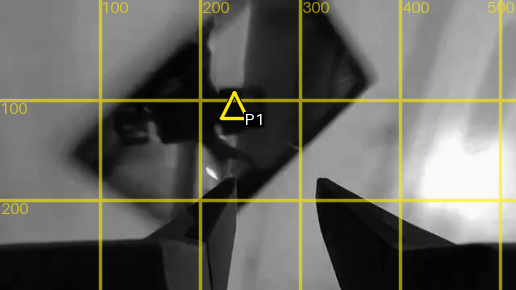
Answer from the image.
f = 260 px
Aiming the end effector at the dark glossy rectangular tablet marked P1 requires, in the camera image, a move up.
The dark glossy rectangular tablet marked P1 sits eighteen centimetres from the camera.
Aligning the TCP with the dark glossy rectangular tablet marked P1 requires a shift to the left.
